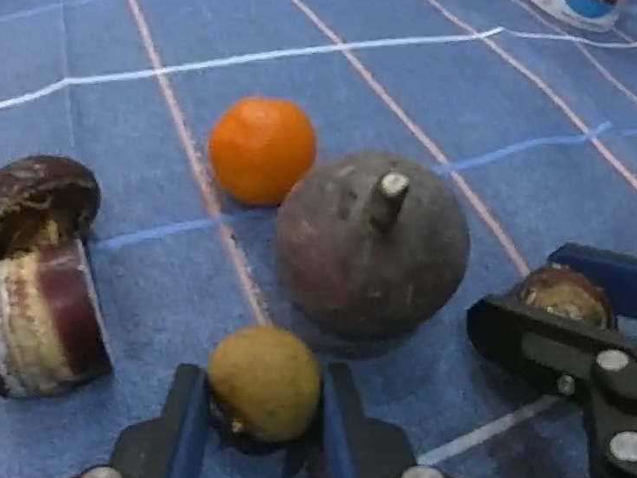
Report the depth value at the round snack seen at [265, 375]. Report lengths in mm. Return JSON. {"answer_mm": 110}
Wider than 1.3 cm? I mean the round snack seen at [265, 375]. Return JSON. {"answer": true}
